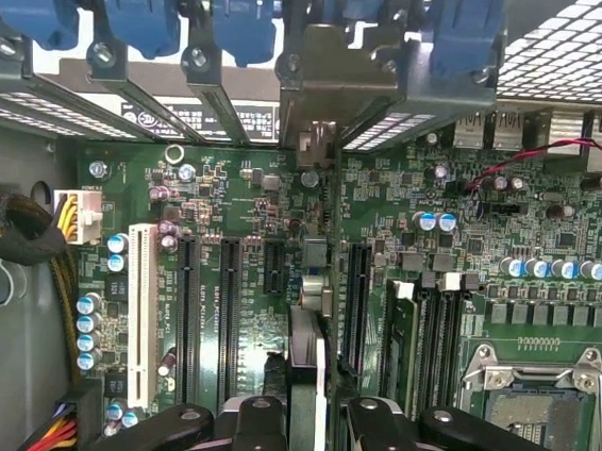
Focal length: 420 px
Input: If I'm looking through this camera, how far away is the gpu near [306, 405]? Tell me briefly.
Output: From the lens, the gpu near [306, 405] is about 12.6cm away.
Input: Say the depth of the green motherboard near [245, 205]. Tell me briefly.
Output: The green motherboard near [245, 205] sits 20.0cm from the camera.
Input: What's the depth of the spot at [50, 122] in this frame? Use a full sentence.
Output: The photo places the spot at [50, 122] at a depth of 14.7cm.
